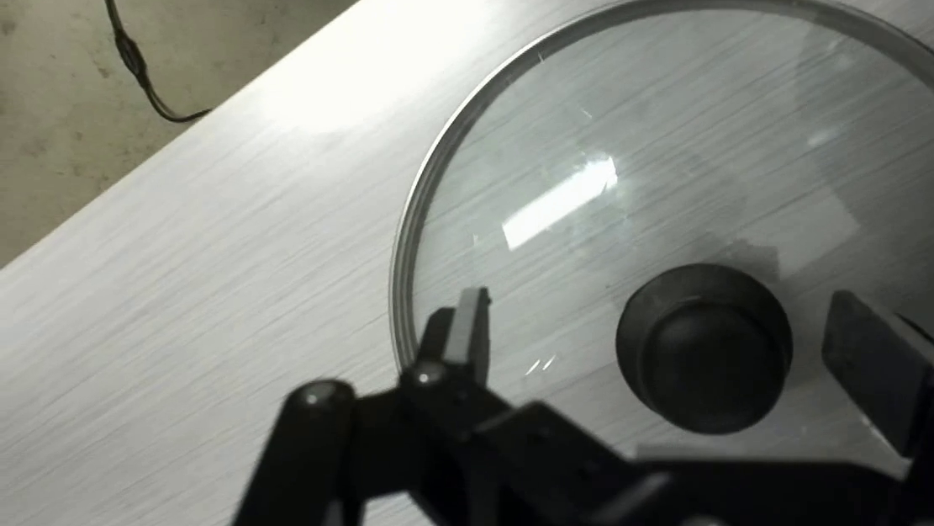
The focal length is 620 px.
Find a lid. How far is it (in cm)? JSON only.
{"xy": [726, 128], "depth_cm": 23.3}
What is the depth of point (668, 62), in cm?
23.1
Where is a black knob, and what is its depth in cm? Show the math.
Pixel: (704, 332)
Edge pixels: (620, 318), (785, 375)
Apparent size = sqrt((785 - 620)^2 + (375 - 318)^2) = 175 px
Real size ≈ 5.5 cm
Depth = focal length * real size / apparent size = 620 * 5.5 / 175 = 19.5 cm
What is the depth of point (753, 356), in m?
0.186
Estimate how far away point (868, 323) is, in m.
0.142
